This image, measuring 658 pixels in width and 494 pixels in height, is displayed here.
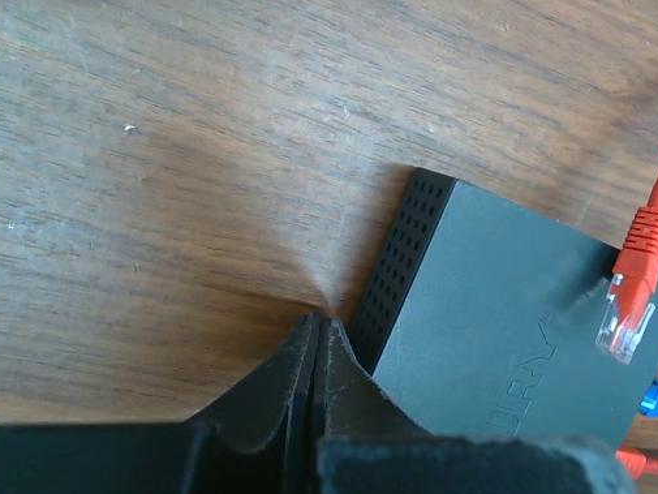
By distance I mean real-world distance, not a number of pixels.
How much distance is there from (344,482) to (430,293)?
0.103 meters

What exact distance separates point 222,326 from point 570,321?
0.101m

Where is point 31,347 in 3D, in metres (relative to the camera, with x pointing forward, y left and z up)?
(0.136, 0.078, -0.026)

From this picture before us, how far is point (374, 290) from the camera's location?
0.487 ft

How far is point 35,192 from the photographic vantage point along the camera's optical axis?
0.127m

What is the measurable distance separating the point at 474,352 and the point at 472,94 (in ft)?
0.245

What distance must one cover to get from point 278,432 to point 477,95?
4.59 inches

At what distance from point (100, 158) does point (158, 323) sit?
4.7cm

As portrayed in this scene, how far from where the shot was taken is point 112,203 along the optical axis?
0.132 meters

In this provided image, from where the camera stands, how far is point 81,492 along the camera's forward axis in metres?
0.032

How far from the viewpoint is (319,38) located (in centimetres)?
13.3

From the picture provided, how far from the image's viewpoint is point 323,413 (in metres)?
0.081

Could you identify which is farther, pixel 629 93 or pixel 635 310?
pixel 629 93

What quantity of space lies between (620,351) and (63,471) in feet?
0.458

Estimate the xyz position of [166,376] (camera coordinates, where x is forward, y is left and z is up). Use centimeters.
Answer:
(14.7, 4.7, -3.7)

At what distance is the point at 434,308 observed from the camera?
0.437 feet

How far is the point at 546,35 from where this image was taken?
14.9cm

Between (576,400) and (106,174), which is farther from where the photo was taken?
(576,400)

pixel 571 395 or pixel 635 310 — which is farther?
pixel 571 395

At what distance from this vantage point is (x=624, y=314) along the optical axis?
5.19 inches

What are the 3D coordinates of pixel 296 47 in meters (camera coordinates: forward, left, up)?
(0.133, 0.008, 0.052)
